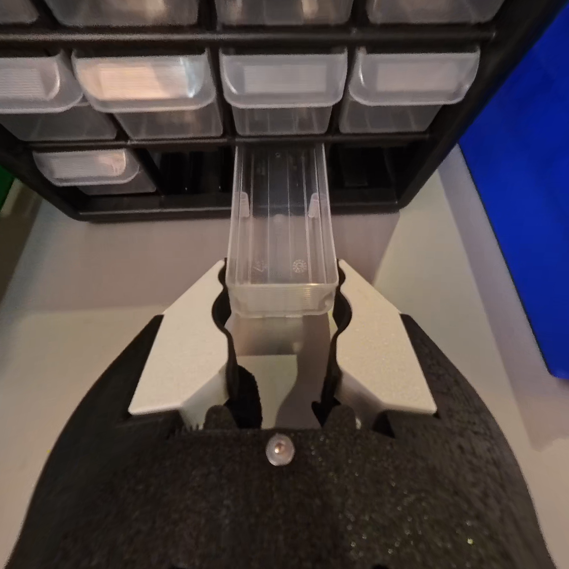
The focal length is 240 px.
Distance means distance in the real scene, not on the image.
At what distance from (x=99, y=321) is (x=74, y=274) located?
0.144ft

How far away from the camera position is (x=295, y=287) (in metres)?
0.115

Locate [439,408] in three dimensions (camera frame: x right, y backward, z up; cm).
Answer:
(3.9, -6.0, -3.1)

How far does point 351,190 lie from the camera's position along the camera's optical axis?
0.188 meters

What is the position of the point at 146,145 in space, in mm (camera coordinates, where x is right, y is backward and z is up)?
(-80, -139, 81)

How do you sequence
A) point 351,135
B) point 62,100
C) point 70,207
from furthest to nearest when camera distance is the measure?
point 70,207, point 351,135, point 62,100

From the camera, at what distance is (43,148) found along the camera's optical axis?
0.137 m

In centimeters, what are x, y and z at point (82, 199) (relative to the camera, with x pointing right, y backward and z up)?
(-14.8, -17.5, 6.2)

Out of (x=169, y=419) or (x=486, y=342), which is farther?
(x=486, y=342)

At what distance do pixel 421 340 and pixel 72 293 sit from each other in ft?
0.729

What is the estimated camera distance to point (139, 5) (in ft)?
0.289

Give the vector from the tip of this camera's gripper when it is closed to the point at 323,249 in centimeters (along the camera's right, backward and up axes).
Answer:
(2.3, 1.6, 0.5)

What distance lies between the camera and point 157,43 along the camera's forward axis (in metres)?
0.097

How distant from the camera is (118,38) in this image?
94 millimetres

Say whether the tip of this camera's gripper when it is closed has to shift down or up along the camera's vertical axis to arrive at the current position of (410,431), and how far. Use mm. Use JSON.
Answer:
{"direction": "down", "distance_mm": 50}

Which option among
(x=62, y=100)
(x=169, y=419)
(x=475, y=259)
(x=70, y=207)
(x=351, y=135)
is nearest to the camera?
(x=169, y=419)

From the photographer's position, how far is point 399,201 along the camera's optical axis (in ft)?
0.603

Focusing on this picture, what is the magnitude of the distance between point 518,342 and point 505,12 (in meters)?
0.185

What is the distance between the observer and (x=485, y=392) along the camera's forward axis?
0.520 feet

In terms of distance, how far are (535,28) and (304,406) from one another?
203 mm

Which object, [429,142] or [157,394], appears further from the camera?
[429,142]

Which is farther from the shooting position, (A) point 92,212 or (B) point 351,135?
(A) point 92,212

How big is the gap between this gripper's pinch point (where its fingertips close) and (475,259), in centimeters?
15.9

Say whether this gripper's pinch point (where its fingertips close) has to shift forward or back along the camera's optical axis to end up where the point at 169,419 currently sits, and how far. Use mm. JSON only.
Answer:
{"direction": "back", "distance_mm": 94}

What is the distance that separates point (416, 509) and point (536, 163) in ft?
0.729

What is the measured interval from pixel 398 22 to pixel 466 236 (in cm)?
16.0

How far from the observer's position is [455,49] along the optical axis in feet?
0.345
